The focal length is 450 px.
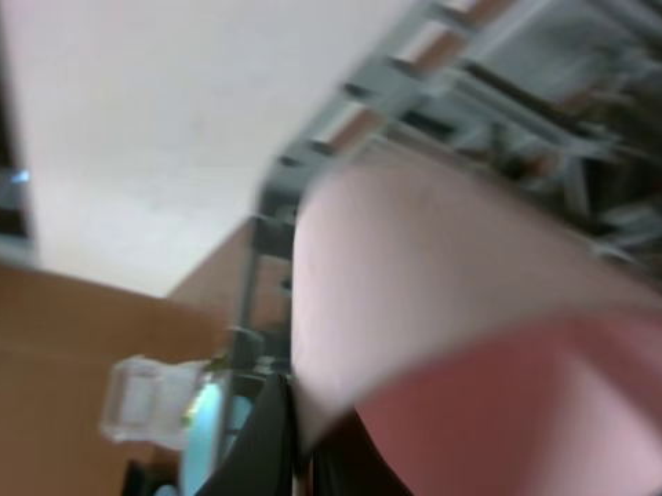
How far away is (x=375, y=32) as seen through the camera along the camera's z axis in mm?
378

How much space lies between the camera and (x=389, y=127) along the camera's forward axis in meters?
0.300

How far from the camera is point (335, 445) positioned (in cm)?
6.3

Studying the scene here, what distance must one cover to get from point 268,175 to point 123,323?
109.7 centimetres

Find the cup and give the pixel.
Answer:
[465, 277]

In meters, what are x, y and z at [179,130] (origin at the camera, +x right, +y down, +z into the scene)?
(-0.187, -0.146, 0.540)

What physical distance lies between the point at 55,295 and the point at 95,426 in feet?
1.235

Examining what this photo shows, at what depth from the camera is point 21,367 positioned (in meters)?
1.099

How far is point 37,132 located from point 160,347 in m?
0.703

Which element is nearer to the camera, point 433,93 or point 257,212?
point 433,93

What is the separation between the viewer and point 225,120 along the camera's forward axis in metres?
0.510

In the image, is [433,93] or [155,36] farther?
[155,36]

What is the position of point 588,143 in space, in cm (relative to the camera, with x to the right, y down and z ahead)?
(11.5, -4.7, 20.9)

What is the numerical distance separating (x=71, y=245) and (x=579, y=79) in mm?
1059

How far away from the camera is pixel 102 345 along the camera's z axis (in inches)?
47.90

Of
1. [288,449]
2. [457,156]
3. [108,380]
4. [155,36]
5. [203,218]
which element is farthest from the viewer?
[108,380]

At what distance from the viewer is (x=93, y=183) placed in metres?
0.701

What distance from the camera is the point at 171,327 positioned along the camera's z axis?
1090mm
